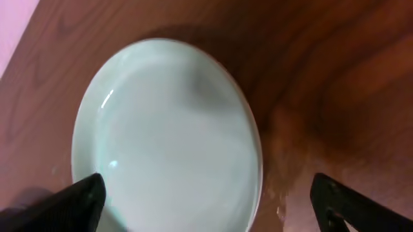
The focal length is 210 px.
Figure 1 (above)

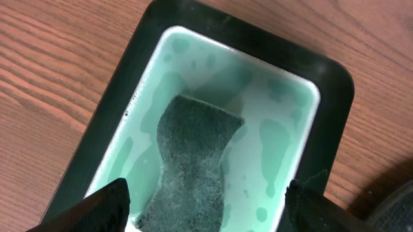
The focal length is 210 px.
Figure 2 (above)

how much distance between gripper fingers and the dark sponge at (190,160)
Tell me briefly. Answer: About 0.071 m from the dark sponge at (190,160).
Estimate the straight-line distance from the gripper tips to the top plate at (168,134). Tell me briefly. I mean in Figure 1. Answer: The fingertips are 0.087 m from the top plate at (168,134).
